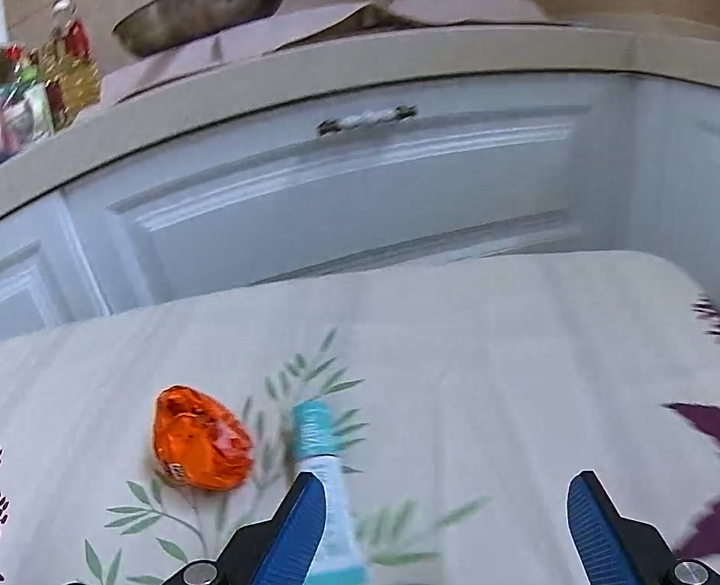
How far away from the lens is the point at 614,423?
0.178 meters

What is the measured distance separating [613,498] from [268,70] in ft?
1.700

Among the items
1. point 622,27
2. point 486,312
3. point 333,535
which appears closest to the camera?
point 333,535

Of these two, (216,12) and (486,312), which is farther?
(216,12)

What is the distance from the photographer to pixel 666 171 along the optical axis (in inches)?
22.60

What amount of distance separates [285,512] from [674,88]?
69.2 cm

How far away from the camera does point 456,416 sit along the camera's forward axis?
0.670 ft

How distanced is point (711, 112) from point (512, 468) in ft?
1.872

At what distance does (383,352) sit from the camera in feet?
0.847

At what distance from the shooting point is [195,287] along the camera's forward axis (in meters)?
0.604

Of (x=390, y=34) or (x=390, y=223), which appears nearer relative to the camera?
(x=390, y=34)

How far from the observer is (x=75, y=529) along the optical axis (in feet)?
0.608

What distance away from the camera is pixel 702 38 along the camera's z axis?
0.592m

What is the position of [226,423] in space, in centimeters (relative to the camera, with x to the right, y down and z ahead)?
(-6.0, 5.4, 19.4)

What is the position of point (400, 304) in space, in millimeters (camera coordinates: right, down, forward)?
(26, 8, 299)

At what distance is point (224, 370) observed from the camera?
276 millimetres

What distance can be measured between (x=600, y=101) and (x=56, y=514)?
75.6 centimetres

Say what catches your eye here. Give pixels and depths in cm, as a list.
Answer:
- floral cloth [523, 360]: 22.8 cm
- orange wrapper [200, 438]: 18.7 cm
